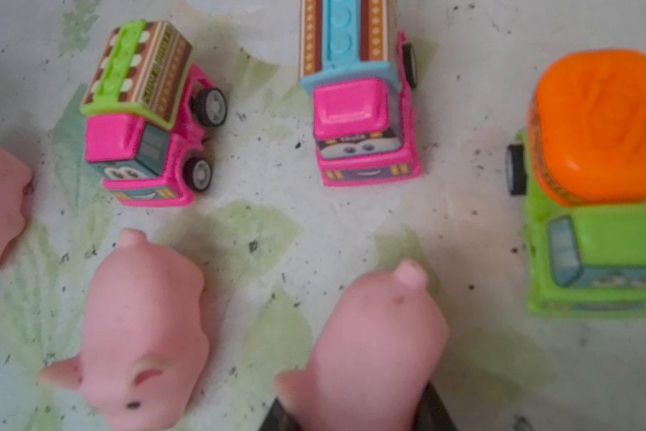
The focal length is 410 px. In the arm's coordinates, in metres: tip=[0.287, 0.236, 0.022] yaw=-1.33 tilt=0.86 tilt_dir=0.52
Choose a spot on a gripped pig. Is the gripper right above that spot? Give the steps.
Gripped pig: pixel (364, 352)
Going straight down, the gripper lands at: (351, 402)
Gap right in the image ≈ 0.008 m
Gap up in the image ≈ 0.010 m
Image right, in the arm's axes = (cos(yaw), sin(yaw)) = (cos(-1.33), sin(-1.33)) = (0.238, -0.971)
Image up, in the arm's axes = (-sin(yaw), cos(yaw)) = (0.971, 0.238)
Move = gap right · image right + gap up · image up = 0.008 · (0.238, -0.971) + 0.010 · (0.971, 0.238) = (0.012, -0.005) m
Target = tip + move = (0.287, 0.236) + (0.012, -0.005) = (0.299, 0.231) m
Distance to move = √(0.012² + (-0.005)²) = 0.013 m
Lined up (within 0.02 m)? 0.013 < 0.02, so yes
